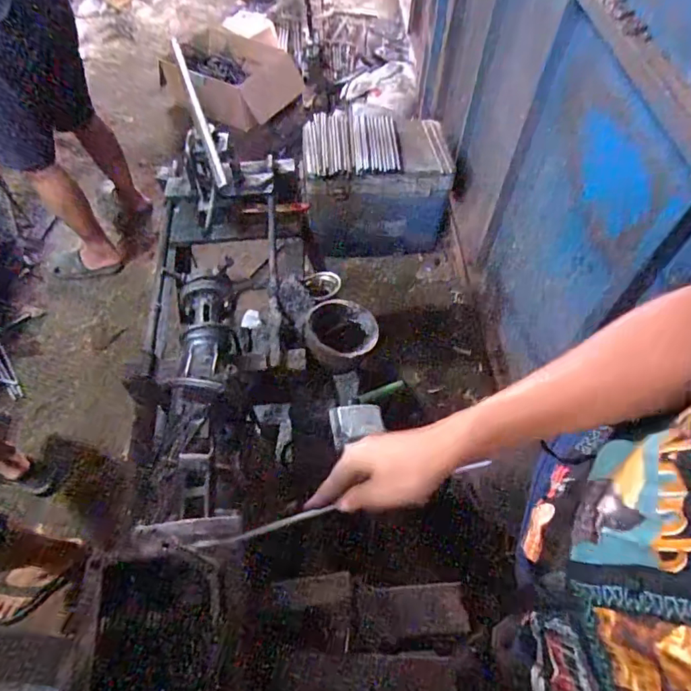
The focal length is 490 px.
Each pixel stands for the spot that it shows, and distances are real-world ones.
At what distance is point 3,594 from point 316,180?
1443 mm

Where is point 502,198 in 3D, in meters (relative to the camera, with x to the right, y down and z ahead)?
(0.410, -0.383, 1.267)

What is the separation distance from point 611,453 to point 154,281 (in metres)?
1.932

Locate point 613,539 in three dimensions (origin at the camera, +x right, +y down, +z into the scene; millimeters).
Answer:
(179, 129, 324)

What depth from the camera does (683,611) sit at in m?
0.261

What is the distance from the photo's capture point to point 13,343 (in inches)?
66.44

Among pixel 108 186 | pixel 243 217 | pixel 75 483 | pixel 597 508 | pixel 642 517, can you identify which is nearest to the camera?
pixel 642 517

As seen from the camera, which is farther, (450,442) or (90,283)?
(90,283)

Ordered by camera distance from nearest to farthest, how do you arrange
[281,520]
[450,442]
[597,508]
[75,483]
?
[597,508]
[450,442]
[281,520]
[75,483]

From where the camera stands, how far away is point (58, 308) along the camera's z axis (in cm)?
181.5

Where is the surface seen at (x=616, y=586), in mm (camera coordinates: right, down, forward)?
(175, 156, 314)

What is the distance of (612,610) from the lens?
0.314 m

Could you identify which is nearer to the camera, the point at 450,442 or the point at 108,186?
the point at 450,442

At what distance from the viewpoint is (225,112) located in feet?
7.961

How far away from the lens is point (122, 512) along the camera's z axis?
58.40 inches

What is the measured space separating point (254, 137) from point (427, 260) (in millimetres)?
1158

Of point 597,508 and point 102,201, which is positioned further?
point 102,201

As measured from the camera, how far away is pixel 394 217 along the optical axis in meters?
1.779

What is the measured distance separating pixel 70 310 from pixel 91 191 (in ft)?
1.532

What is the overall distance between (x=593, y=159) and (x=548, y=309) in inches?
16.38

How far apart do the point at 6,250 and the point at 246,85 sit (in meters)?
1.379

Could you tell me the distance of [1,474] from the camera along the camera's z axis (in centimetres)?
135.3

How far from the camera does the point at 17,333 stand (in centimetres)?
170.7
